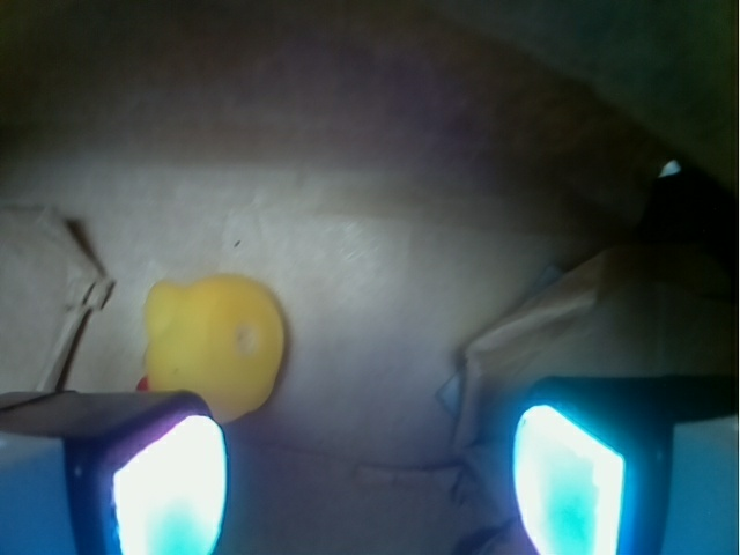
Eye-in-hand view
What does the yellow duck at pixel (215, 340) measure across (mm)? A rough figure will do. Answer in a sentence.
The breadth of the yellow duck at pixel (215, 340) is about 29 mm.

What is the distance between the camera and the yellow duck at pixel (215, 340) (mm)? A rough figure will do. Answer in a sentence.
The estimated depth of the yellow duck at pixel (215, 340) from the camera is 77 mm.

